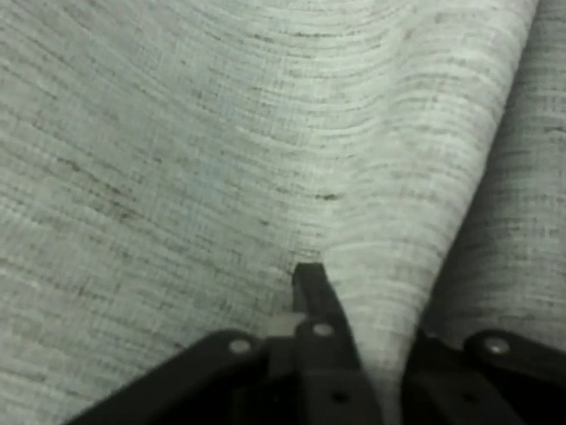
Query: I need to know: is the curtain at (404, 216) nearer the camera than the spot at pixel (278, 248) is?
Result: yes
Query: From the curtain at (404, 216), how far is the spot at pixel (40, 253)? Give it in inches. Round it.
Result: 4 in
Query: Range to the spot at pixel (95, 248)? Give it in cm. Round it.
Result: 17 cm
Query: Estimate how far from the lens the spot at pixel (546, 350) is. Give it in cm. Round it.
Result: 12 cm
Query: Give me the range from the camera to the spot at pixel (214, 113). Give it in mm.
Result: 200 mm
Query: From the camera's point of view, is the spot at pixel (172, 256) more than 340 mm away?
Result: no
